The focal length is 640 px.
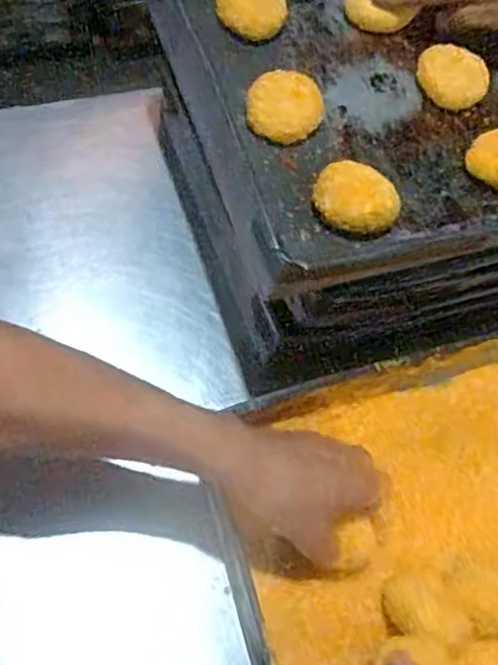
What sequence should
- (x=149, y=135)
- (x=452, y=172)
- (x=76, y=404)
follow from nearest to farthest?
1. (x=76, y=404)
2. (x=452, y=172)
3. (x=149, y=135)

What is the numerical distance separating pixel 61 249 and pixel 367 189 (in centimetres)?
31.2

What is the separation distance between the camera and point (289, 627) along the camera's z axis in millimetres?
488

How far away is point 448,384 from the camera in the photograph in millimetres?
603

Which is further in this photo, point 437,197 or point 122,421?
point 437,197

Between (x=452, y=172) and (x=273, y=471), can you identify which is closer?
(x=273, y=471)

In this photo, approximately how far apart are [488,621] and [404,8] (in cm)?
50.1

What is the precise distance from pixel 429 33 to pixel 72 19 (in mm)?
1392

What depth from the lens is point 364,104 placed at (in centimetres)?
56.1

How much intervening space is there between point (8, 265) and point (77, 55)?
139.2cm

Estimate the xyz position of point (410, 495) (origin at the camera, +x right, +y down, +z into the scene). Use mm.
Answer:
(121, 123, 529)

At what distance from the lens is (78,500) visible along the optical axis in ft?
1.737

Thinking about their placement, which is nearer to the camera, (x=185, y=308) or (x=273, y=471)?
(x=273, y=471)

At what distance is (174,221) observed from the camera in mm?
658

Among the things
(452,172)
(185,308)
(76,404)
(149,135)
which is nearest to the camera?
(76,404)

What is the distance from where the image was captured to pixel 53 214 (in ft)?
2.105

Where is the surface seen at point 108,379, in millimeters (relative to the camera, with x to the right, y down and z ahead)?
(-86, 28, 385)

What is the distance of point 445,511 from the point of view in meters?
0.521

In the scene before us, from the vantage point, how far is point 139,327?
1.965 ft

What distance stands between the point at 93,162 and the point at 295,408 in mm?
347

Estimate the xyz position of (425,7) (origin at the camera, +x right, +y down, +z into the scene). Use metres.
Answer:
(0.158, -0.293, 0.567)

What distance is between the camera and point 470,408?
591mm

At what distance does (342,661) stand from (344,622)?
0.081ft
